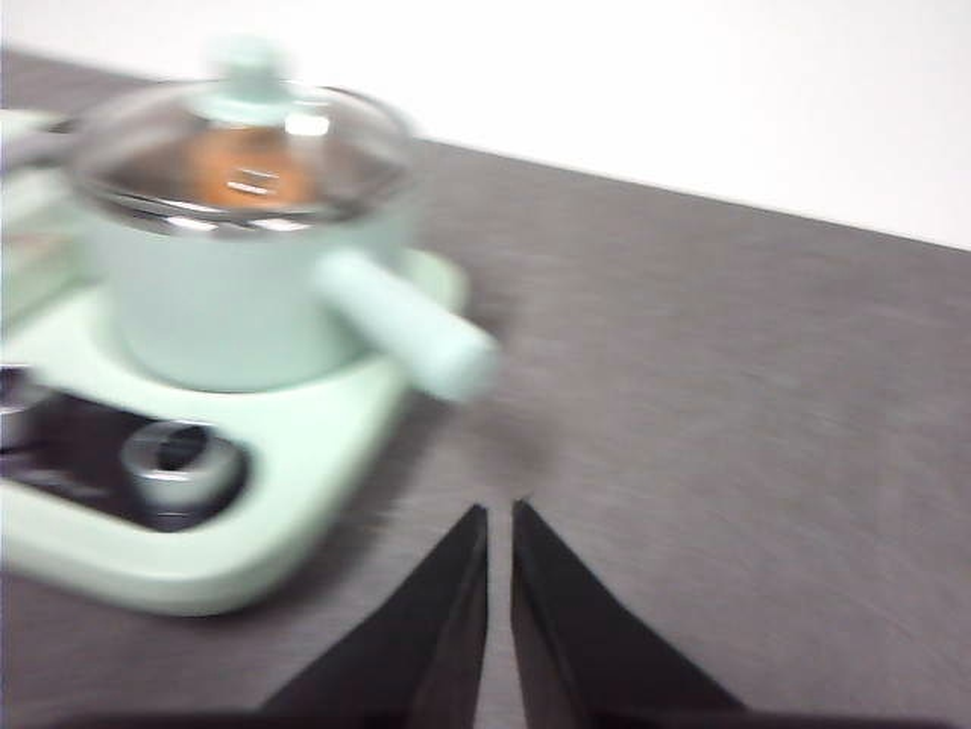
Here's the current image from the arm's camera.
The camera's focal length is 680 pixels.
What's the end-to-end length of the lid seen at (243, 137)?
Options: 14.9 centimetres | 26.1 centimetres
14.9 centimetres
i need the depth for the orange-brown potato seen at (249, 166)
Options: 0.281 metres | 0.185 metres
0.281 metres
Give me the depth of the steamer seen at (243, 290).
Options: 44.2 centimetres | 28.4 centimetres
28.4 centimetres
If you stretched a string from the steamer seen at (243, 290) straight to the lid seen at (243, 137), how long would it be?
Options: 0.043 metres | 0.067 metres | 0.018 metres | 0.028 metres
0.067 metres
